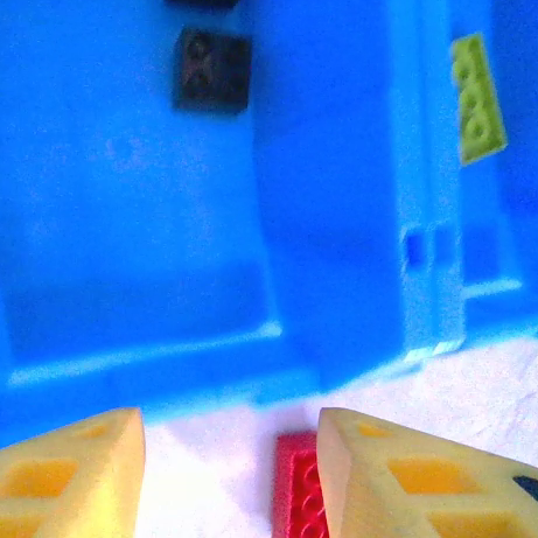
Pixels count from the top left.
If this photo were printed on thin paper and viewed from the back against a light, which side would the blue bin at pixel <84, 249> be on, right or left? Right
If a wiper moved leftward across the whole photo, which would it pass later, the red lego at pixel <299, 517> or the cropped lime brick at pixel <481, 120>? The red lego
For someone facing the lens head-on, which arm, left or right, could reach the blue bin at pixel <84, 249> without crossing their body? Right
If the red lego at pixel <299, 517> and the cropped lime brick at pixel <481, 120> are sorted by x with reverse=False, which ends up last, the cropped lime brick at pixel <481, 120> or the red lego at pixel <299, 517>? The cropped lime brick
